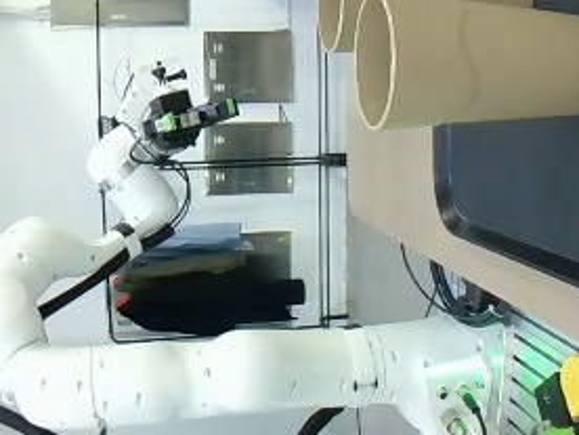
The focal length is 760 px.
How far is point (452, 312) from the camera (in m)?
1.01
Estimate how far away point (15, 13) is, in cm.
397.4
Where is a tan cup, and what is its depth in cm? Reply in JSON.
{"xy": [439, 59], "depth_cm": 42.4}
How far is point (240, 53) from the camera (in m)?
4.18
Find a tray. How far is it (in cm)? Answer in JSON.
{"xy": [538, 190], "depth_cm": 57.7}
